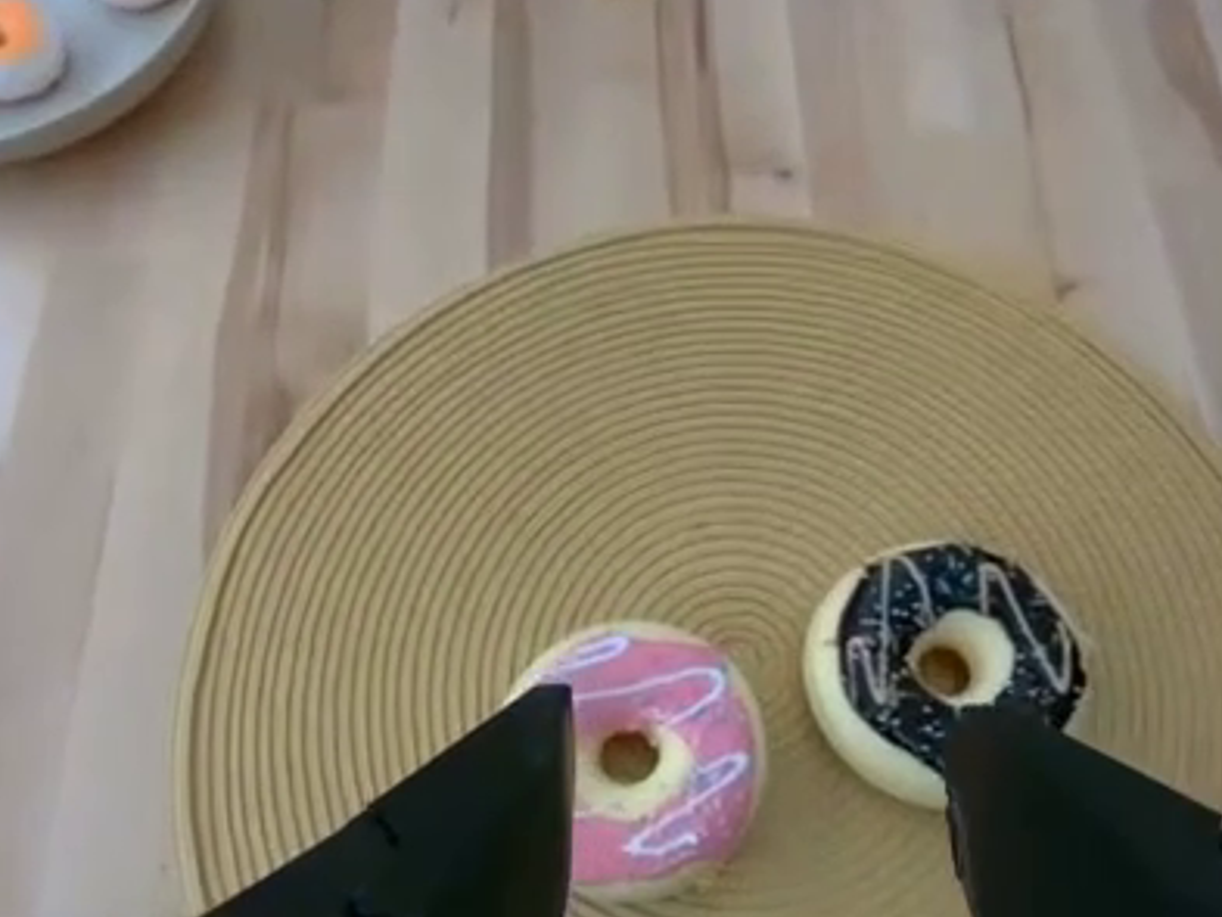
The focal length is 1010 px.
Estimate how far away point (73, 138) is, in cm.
40.7
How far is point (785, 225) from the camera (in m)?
0.391
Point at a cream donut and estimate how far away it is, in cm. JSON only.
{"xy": [943, 638], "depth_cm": 30.7}
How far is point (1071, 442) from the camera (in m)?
0.352
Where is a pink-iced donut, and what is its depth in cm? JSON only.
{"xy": [666, 719], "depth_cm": 29.3}
